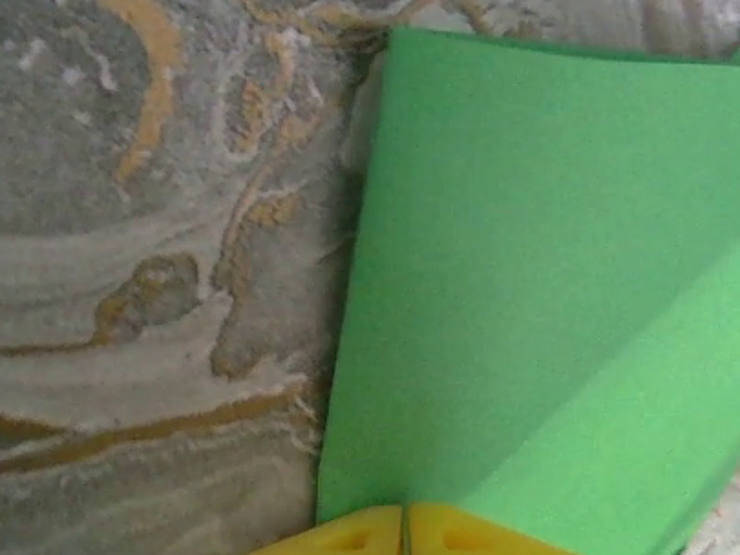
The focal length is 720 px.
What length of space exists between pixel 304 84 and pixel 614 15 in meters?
0.04

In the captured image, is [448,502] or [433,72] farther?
[448,502]

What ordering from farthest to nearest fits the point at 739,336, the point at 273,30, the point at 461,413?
the point at 739,336
the point at 461,413
the point at 273,30

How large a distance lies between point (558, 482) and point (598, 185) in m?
0.05

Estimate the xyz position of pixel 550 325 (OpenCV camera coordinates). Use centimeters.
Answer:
(2.3, 0.6, 9.0)

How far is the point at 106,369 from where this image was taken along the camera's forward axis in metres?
0.06

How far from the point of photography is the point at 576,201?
0.271 feet

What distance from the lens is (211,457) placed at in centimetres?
7.3

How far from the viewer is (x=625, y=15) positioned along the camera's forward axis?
0.289 ft

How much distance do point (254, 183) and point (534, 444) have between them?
5.7 cm

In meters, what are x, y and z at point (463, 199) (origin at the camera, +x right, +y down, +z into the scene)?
(0.010, -0.008, 0.073)

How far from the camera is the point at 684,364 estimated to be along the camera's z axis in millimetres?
116

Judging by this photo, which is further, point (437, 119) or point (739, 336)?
point (739, 336)

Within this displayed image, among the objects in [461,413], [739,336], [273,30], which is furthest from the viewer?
[739,336]

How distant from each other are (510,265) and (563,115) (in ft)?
0.06

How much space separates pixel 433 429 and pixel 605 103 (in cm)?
4.3

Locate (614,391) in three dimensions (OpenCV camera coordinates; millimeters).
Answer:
(36, 17, 106)

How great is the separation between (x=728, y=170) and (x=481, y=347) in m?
0.05

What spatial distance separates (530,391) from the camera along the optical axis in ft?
0.31

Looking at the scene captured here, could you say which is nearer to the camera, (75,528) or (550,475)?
(75,528)

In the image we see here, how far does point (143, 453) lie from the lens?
0.07m

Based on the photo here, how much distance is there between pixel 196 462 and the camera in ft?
0.24

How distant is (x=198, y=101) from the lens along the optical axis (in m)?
0.06
